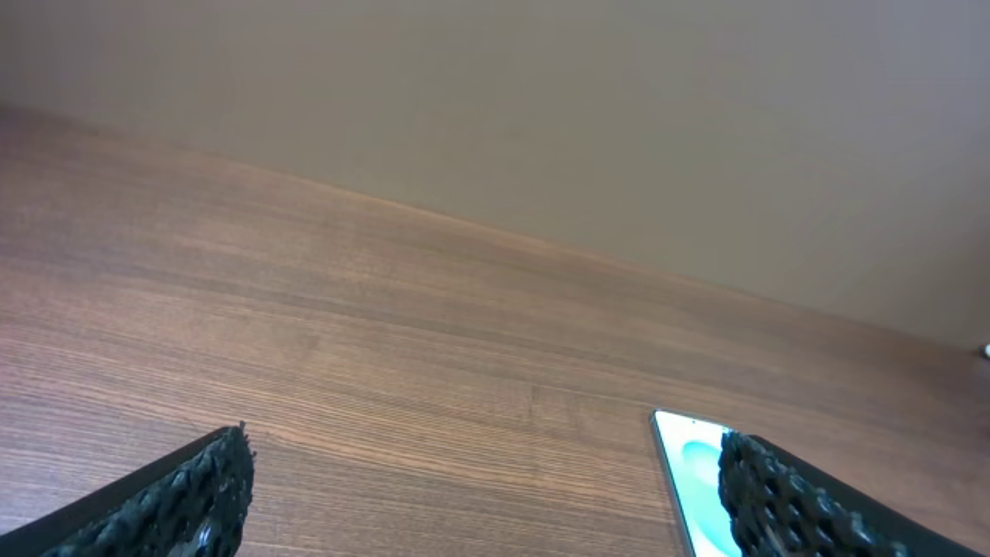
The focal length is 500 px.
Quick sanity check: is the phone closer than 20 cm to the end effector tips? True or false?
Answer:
False.
